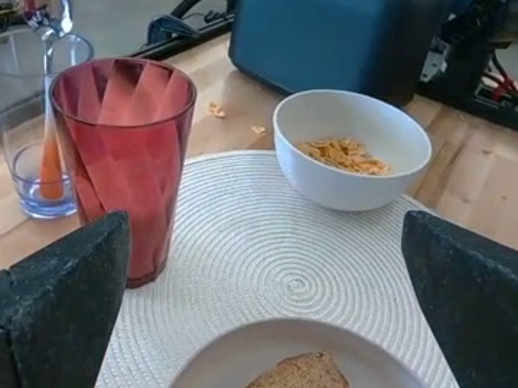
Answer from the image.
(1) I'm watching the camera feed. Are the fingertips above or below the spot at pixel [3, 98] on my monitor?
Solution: The fingertips appear below the spot at pixel [3, 98] in the photo.
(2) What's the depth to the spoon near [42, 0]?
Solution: About 13.6 in.
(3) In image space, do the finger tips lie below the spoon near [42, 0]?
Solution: Yes.
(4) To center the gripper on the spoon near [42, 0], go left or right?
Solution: Left.
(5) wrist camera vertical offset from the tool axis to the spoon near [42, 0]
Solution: Around 1.6 in up, I think.
